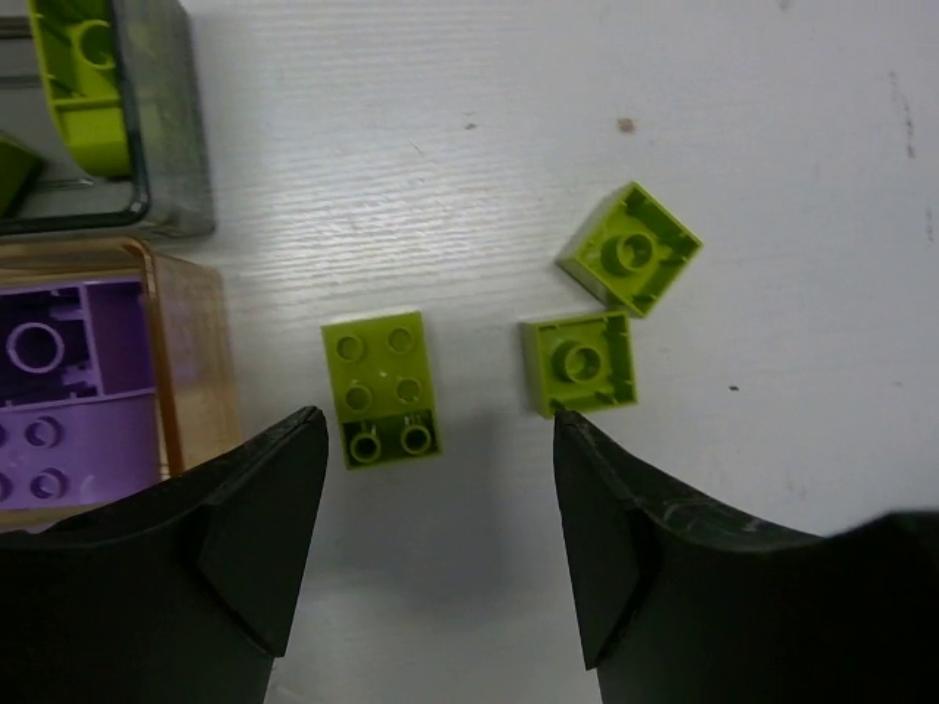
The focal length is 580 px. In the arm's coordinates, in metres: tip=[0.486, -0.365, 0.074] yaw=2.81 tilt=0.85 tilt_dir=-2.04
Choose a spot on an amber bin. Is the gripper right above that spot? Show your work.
Amber bin: pixel (197, 392)
Going straight down, the gripper lands at: (425, 403)
Offset right in the picture ≈ -0.064 m
Offset up in the picture ≈ 0.007 m
Picture right, in the arm's axes = (cos(yaw), sin(yaw)) = (cos(2.81), sin(2.81)) = (-0.946, 0.326)
Picture up, in the arm's axes = (-sin(yaw), cos(yaw)) = (-0.326, -0.946)
Move = offset right × picture right + offset up × picture up = -0.064 × (-0.946, 0.326) + 0.007 × (-0.326, -0.946) = (0.058, -0.027) m
Target = tip + move = (0.486, -0.365) + (0.058, -0.027) = (0.544, -0.392) m
Distance to move = √(0.058² + (-0.027)²) = 0.064 m
Lined up (within 0.02 m)? 0.064 ≥ 0.02, so no
